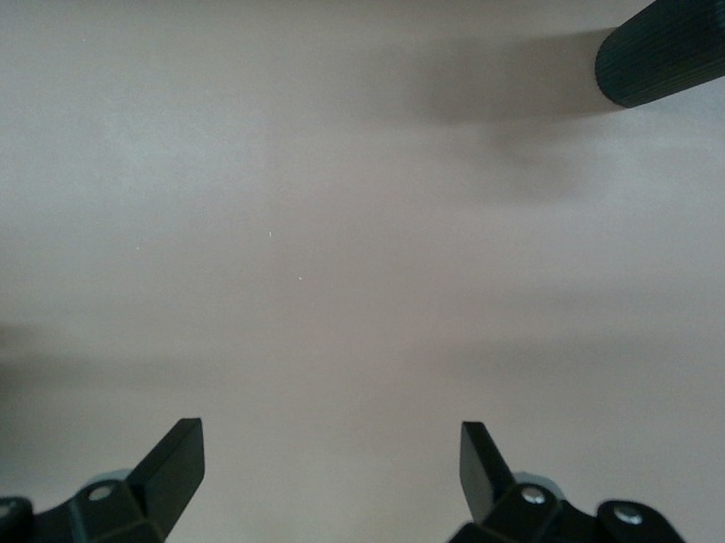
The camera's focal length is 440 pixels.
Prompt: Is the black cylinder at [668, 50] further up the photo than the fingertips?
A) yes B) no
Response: A) yes

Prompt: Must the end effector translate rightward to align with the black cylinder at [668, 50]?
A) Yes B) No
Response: A) Yes

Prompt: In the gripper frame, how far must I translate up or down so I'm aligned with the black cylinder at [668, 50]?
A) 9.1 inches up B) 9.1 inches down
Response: A) 9.1 inches up

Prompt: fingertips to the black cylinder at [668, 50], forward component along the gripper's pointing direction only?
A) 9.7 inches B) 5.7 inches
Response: A) 9.7 inches

